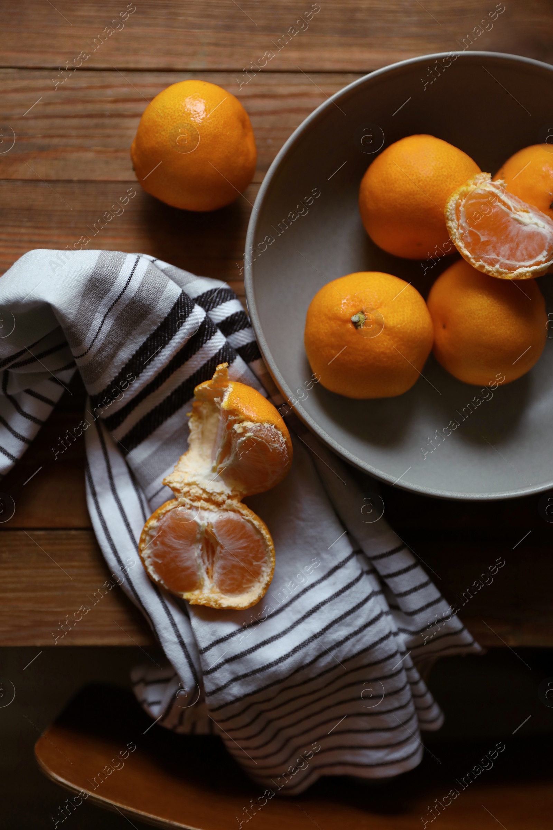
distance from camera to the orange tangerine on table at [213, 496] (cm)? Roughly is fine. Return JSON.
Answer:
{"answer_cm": 32}
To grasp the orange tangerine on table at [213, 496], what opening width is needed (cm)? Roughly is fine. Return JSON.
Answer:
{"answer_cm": 5}
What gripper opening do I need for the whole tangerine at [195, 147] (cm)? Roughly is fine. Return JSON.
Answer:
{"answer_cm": 6}
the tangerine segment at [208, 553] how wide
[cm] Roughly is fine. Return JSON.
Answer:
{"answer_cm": 7}
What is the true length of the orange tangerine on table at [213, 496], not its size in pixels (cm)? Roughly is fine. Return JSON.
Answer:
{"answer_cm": 11}
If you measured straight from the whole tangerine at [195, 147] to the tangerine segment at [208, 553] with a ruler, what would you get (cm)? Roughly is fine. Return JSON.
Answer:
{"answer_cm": 19}
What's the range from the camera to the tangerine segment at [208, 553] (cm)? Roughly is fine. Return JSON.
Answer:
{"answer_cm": 33}
